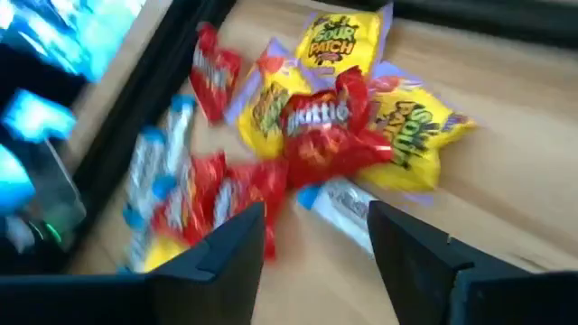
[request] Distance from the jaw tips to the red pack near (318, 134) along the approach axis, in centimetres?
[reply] Approximately 10 cm.
